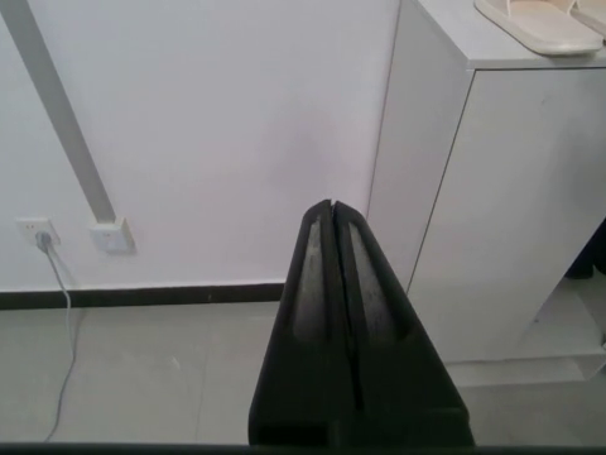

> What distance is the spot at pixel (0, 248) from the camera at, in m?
0.76
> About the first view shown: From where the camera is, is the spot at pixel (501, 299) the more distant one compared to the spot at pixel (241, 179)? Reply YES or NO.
NO
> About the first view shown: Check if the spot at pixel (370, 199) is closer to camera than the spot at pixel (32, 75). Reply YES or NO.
NO
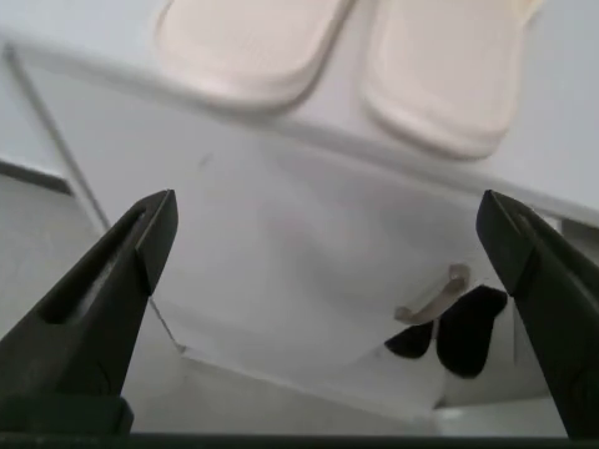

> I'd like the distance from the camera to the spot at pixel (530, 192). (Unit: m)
0.20
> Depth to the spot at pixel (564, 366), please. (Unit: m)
0.09
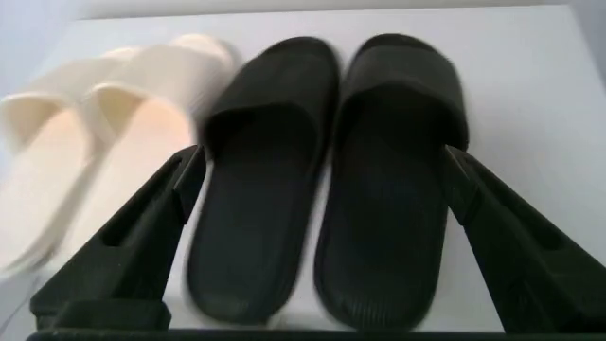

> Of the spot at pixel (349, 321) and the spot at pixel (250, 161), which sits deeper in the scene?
spot at pixel (250, 161)
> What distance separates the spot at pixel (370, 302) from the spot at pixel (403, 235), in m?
0.06
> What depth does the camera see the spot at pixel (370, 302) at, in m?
0.22
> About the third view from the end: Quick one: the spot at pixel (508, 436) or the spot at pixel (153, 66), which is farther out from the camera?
spot at pixel (508, 436)
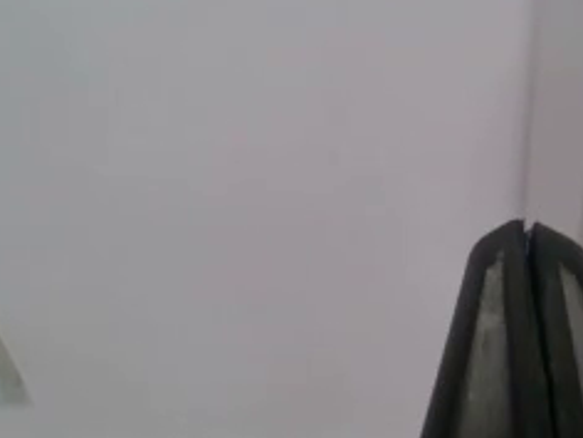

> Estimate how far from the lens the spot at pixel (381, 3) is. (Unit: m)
0.51
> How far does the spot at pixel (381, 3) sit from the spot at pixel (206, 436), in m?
0.46
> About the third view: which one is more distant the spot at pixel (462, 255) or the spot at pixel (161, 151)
spot at pixel (161, 151)
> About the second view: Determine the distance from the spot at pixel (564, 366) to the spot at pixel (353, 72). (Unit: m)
0.17
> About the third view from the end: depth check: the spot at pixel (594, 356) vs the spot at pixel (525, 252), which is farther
spot at pixel (525, 252)
